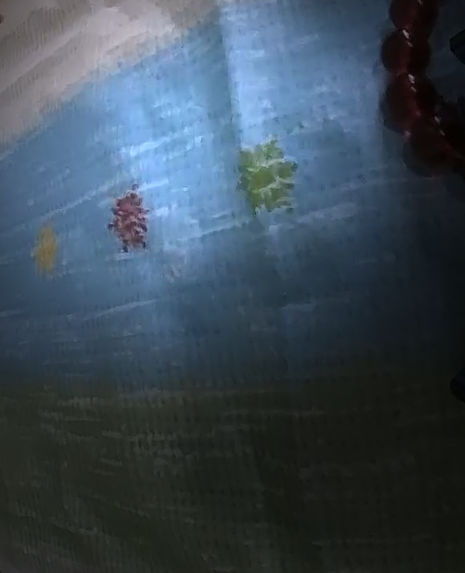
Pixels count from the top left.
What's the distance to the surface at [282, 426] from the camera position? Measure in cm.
roughly 13.9 cm
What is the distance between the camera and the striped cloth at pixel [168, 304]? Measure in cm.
roughly 16.2 cm
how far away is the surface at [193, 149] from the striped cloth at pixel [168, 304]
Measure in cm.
roughly 5.1 cm
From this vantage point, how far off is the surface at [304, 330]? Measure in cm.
roughly 13.3 cm
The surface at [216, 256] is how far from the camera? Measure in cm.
roughly 14.9 cm
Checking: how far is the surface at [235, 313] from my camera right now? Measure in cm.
roughly 14.6 cm
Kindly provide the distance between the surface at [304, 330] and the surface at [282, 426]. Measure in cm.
roughly 3.0 cm
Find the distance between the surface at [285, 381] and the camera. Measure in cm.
roughly 13.7 cm
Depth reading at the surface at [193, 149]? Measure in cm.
roughly 15.3 cm
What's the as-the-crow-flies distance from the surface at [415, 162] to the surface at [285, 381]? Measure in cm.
roughly 7.0 cm
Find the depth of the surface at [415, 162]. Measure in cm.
roughly 11.4 cm
